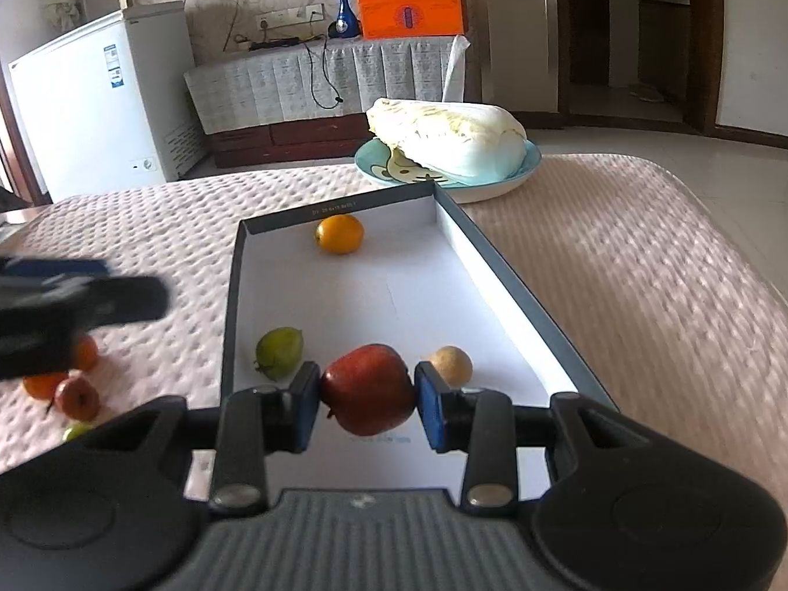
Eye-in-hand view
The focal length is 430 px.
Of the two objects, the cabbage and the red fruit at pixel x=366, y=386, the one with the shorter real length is the red fruit.
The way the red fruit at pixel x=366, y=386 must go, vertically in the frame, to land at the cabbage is up.
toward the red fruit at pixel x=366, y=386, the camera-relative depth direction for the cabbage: closer
